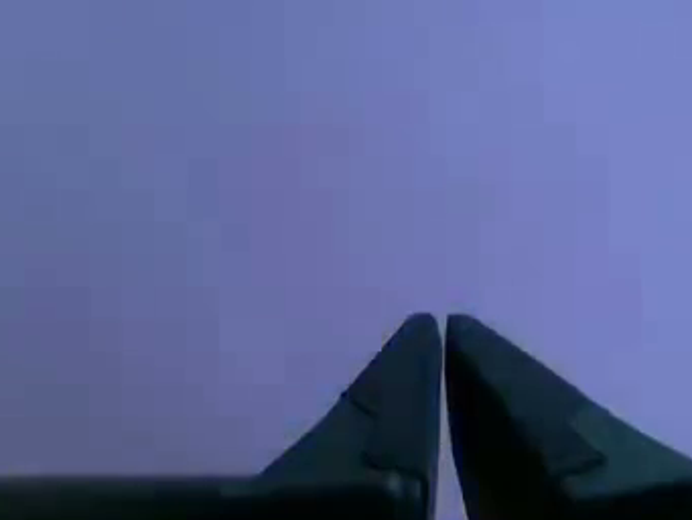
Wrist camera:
How far do the arm's fingertips sit from the top purple sheet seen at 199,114? around 3.6 inches
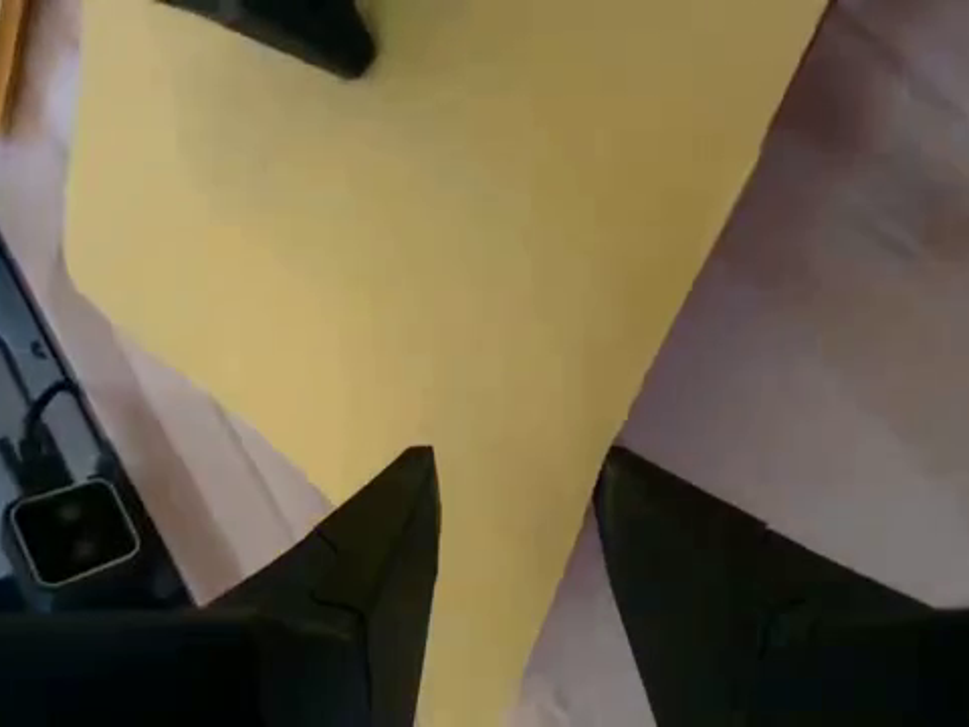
How far do the arm's fingertips sit from the yellow sheet seen at 396,249? around 4.1 inches
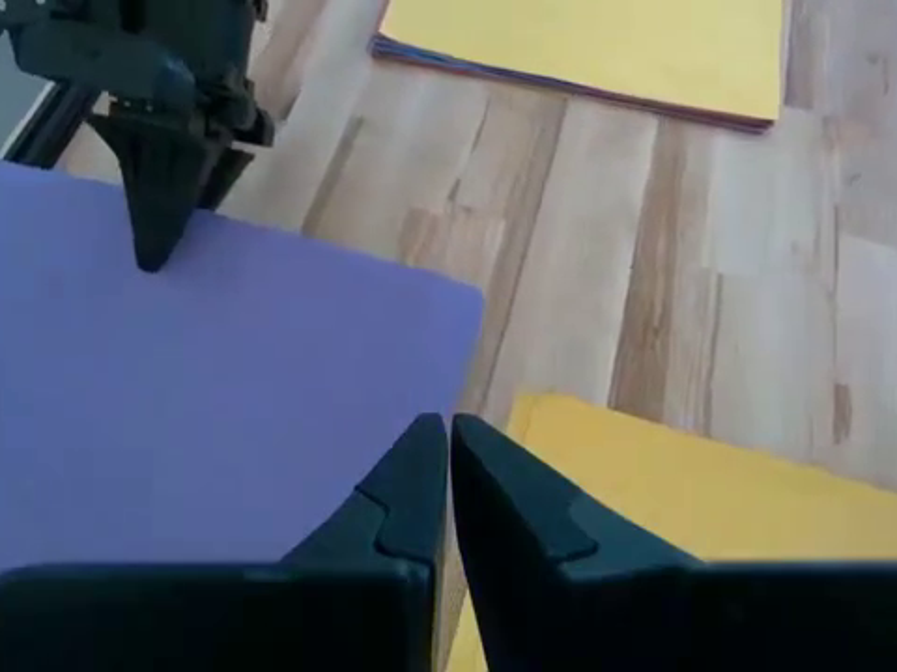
How far do the arm's fingertips sit from the purple sheet seen at 141,417? around 10.7 inches
